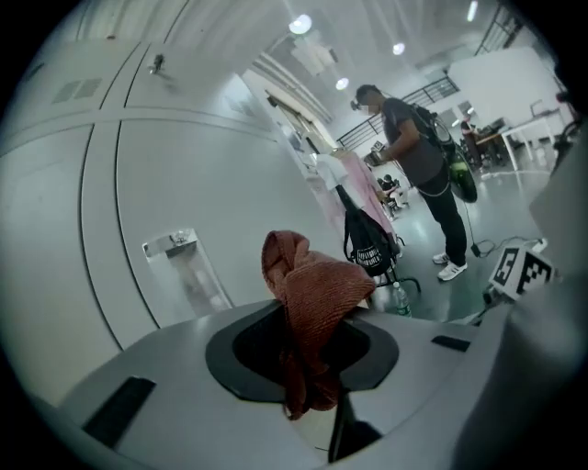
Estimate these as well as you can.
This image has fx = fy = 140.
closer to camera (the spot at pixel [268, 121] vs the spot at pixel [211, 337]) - the spot at pixel [211, 337]
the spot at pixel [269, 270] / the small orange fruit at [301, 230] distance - small orange fruit not found
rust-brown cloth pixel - [312, 298]
